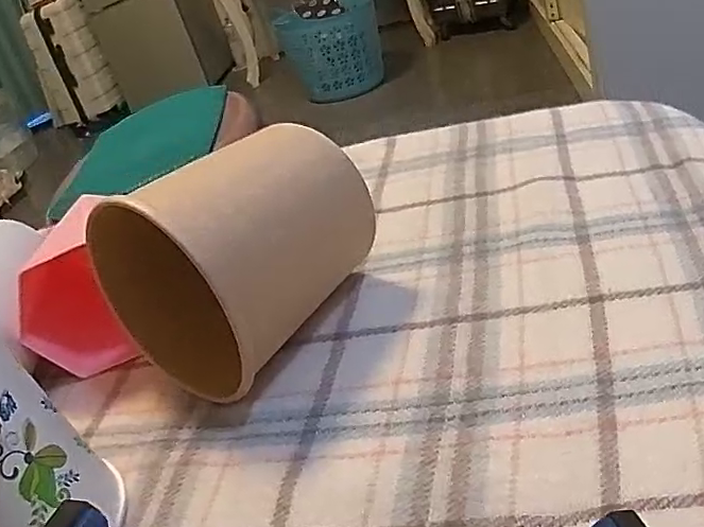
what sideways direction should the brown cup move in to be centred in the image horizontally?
right
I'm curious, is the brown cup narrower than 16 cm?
yes
